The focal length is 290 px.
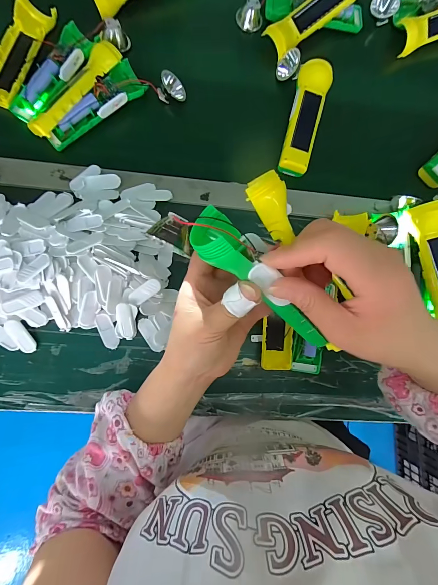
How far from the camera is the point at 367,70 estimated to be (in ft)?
1.80

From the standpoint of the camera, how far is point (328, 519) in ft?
0.67

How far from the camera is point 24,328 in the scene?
1.219 feet

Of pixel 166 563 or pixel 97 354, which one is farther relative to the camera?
pixel 97 354

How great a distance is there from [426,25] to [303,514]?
2.376 feet

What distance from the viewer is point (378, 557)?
0.18 m

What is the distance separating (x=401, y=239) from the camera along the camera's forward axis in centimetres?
39.8

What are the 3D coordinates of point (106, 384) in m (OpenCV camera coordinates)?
(-0.149, 0.122, 0.382)

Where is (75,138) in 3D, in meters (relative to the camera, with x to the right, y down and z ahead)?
(-0.211, -0.227, 0.421)

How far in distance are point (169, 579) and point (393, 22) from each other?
2.678ft

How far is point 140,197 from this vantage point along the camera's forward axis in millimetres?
406

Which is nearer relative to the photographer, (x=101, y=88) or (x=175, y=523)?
(x=175, y=523)

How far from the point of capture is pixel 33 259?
1.180ft

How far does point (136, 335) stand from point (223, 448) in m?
0.19

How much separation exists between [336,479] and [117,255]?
33.5cm

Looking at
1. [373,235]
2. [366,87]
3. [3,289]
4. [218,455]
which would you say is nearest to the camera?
[218,455]

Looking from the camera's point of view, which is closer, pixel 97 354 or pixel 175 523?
pixel 175 523

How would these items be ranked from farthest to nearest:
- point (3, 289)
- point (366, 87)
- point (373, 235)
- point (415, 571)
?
point (366, 87), point (373, 235), point (3, 289), point (415, 571)

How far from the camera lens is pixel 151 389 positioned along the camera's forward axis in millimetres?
271

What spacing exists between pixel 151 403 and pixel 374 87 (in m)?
0.69

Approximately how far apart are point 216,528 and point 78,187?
42.1 centimetres

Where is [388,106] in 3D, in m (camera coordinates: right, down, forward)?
(0.333, -0.365, 0.564)

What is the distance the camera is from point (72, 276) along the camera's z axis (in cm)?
36.0
